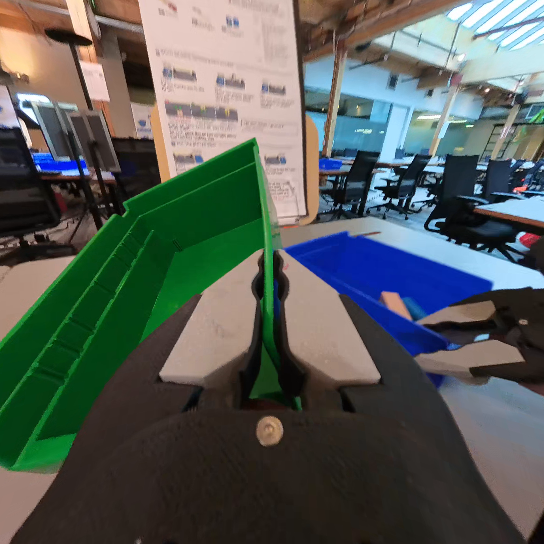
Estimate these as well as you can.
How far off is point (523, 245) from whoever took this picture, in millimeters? 2638 mm
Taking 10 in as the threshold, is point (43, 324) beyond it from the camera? no
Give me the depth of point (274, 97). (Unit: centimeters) 45.9 cm
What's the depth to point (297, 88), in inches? 18.7 in
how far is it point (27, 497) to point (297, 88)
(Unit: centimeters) 69.3 cm
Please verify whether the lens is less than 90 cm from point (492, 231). no
